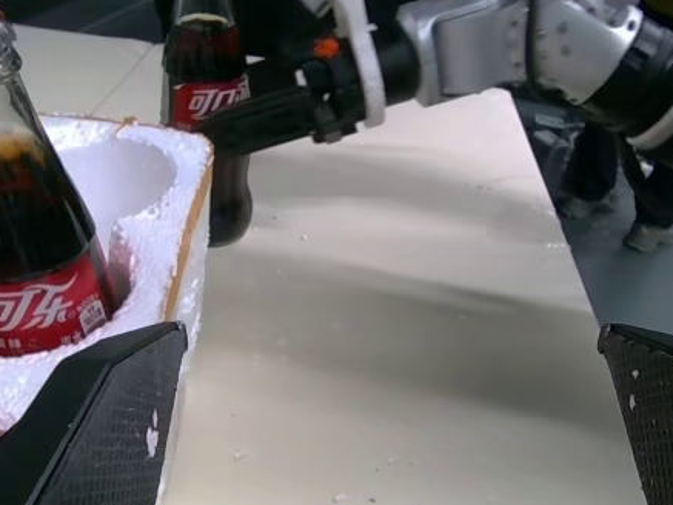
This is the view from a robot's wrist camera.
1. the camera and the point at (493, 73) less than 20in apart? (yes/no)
Yes.
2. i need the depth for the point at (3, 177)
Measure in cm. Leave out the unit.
17.2
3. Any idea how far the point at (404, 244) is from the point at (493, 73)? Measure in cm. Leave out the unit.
12.3
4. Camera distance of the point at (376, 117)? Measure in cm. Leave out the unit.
33.3
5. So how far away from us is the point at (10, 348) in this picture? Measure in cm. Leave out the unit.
18.5
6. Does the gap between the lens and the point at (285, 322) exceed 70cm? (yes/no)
No.
